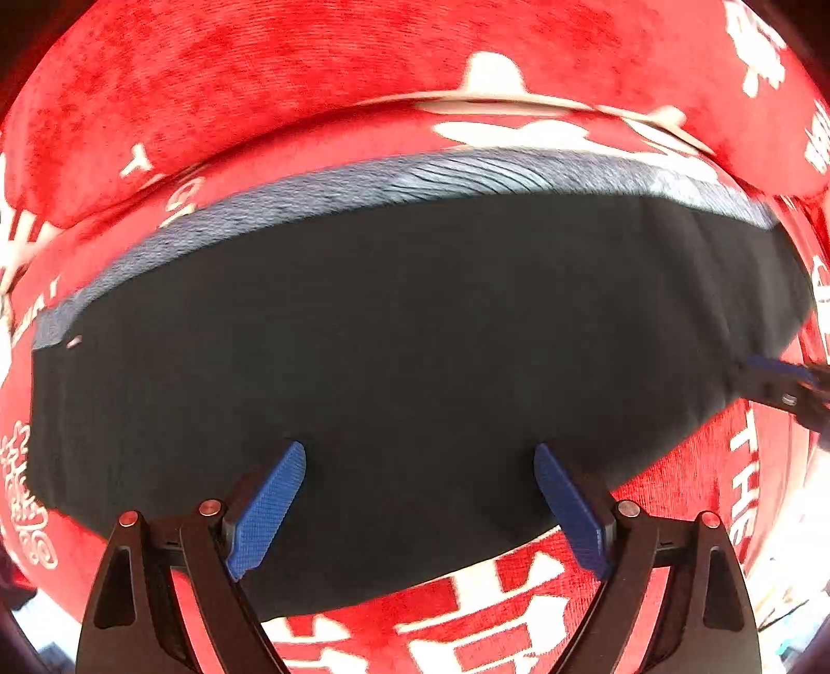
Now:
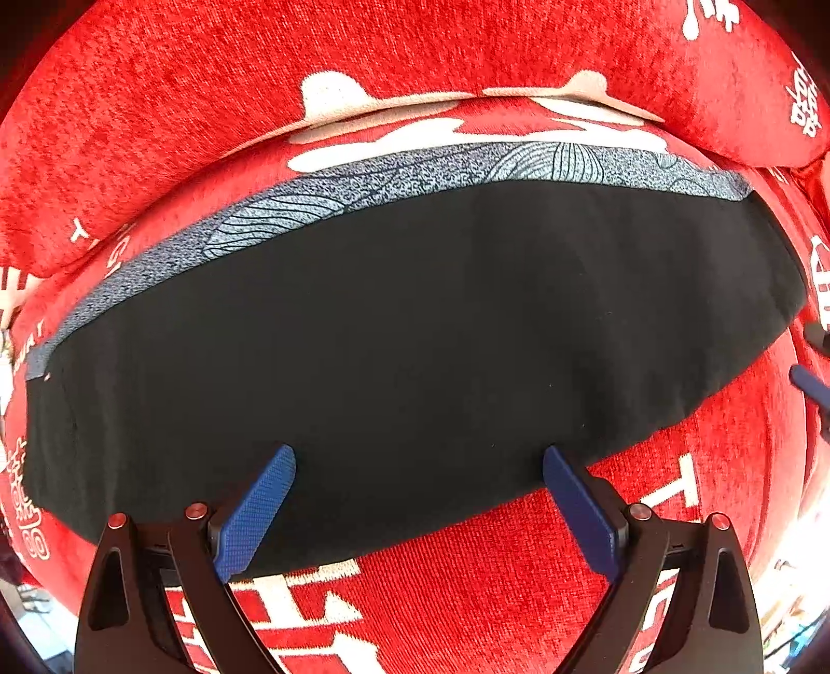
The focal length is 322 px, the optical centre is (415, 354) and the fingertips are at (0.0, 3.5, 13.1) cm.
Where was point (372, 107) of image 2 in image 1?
[516, 97]
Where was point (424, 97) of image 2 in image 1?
[557, 101]
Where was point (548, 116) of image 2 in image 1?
[637, 137]
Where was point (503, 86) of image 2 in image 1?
[614, 106]
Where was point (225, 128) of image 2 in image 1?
[383, 73]
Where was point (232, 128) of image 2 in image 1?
[389, 76]
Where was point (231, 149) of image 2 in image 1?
[377, 97]
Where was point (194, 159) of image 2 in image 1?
[334, 96]
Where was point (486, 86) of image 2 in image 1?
[602, 103]
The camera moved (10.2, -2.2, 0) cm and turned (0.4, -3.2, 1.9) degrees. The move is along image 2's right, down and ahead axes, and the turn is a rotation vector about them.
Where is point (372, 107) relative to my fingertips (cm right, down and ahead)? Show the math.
Same point in image 1: (516, 97)
Lens distortion: too large to triangulate
Depth by eye ≈ 15.7 cm
Right of the camera ≈ -2.7 cm
Down from the camera ≈ -15.6 cm
From the fingertips = (right, down, depth) - fingertips = (-2.7, -15.6, 15.7) - (0.0, 3.5, 13.1) = (-2.7, -19.1, 2.6) cm
Between the fingers? no
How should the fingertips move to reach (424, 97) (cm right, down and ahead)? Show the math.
Same point in image 1: (557, 101)
Lens distortion: too large to triangulate
Depth by eye ≈ 15.6 cm
Right of the camera ≈ 0.5 cm
Down from the camera ≈ -16.3 cm
From the fingertips = (right, down, depth) - fingertips = (0.5, -16.3, 15.6) - (0.0, 3.5, 13.1) = (0.5, -19.8, 2.5) cm
Between the fingers? no
